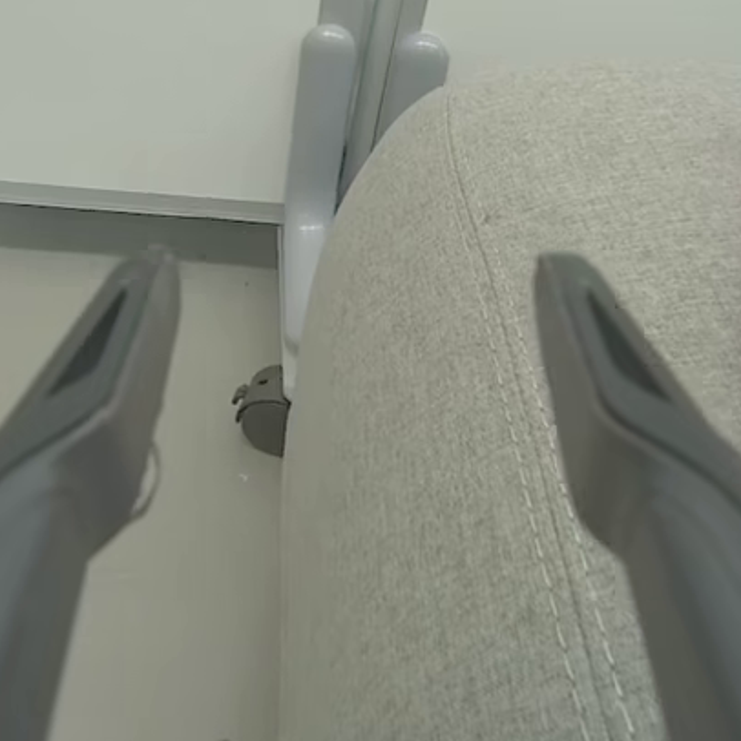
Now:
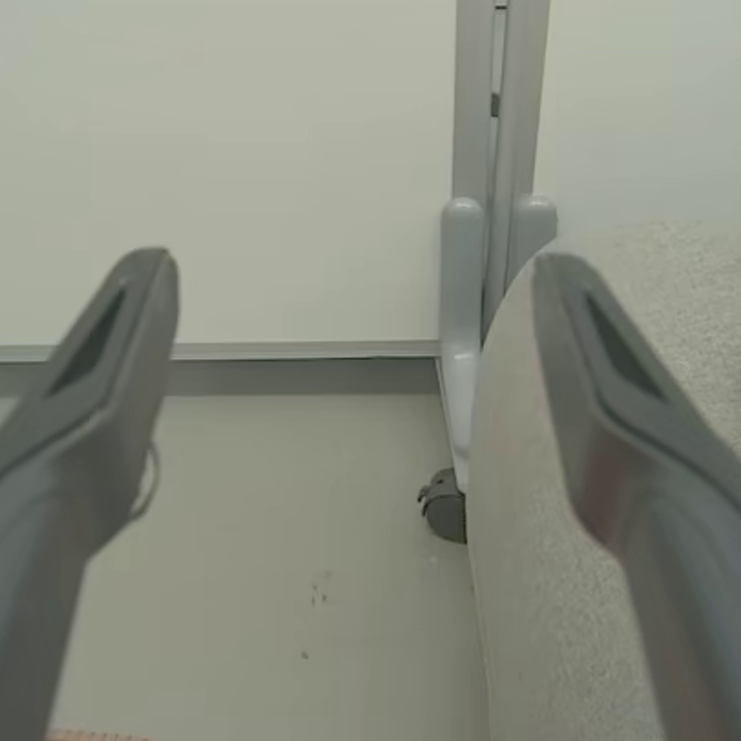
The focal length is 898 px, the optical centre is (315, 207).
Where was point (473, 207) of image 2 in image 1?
[344, 39]
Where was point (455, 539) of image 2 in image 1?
[271, 452]
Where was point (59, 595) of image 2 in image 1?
on the gripper
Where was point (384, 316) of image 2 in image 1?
[209, 168]
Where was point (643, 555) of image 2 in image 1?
on the gripper
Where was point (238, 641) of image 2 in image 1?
out of view
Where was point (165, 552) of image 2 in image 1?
out of view
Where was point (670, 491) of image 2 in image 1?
on the gripper
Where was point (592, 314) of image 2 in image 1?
on the gripper
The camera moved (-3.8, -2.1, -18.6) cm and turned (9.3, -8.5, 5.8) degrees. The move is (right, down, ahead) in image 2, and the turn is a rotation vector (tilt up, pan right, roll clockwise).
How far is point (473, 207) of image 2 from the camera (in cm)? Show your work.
In image 1: (344, 39)
Lens distortion: small
Without the rotation = (344, 39) rotated by (-9.3, 8.5, -5.8) degrees = (468, 177)
Disparity in y = 177 - 207 = -30 px
Pixels from centre = 177 - 207 = -30 px
Depth = (focal length * move down - pixels from centre * move ahead) / disparity = (898 * (-2.1) - (-30) * (-18.6)) / (-30) = (-1885.8 - 558) / (-30) = -2443.8 / (-30) = 81.5 cm
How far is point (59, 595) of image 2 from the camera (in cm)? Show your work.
In image 1: it moves with the camera, so can't triangulate
Estimated depth ≈ 7.5 cm
